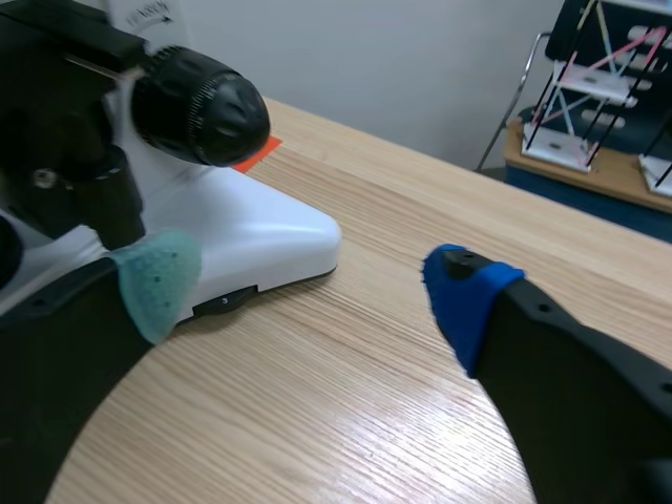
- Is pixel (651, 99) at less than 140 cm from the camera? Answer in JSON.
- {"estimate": true}
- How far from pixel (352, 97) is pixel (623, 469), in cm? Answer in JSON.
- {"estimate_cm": 133.7}
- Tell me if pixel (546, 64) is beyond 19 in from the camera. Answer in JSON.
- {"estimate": true}
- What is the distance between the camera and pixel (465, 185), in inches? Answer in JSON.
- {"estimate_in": 15.8}
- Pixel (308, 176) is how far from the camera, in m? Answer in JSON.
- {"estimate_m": 0.389}
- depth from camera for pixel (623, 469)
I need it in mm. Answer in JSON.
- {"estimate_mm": 65}
